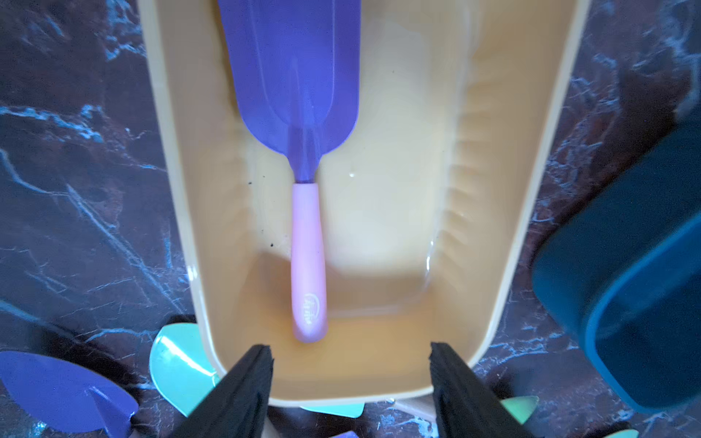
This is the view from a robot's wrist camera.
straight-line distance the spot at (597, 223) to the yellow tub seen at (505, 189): 10.4 centimetres
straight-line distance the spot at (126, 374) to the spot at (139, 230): 12.9 centimetres
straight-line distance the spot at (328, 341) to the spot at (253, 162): 12.8 centimetres
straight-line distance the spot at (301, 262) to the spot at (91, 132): 14.6 centimetres
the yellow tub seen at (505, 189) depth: 13.4 centimetres
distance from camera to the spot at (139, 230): 16.9 centimetres
